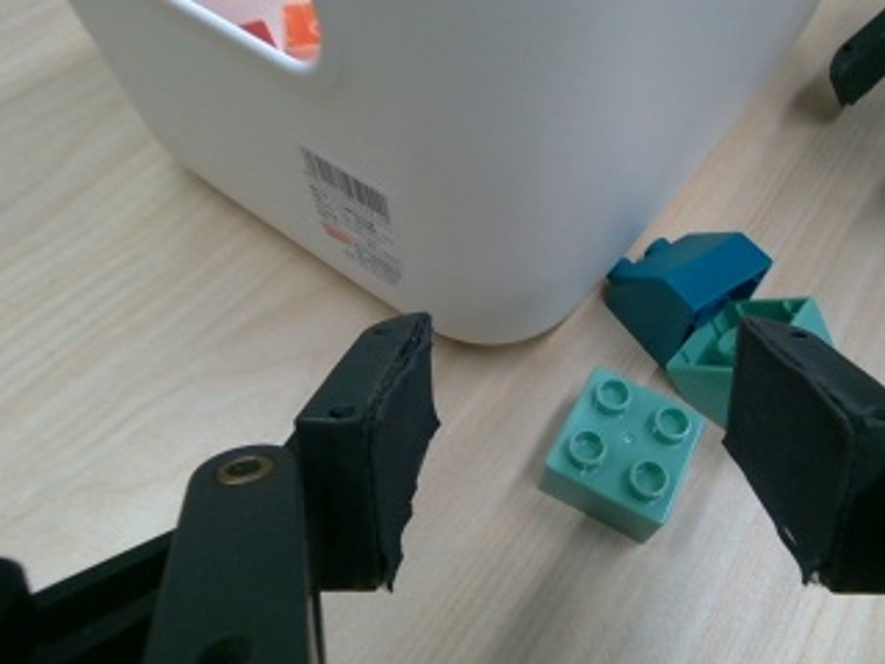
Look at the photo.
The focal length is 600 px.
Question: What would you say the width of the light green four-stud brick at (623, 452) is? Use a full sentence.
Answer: The real-world width of the light green four-stud brick at (623, 452) is close to 32 millimeters.

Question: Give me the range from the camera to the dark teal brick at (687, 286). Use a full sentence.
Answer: From where the picture was taken, the dark teal brick at (687, 286) is about 161 millimeters away.

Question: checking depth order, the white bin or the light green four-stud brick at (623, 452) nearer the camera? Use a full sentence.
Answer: Between the white bin and the light green four-stud brick at (623, 452), the one that comes first in depth is the white bin.

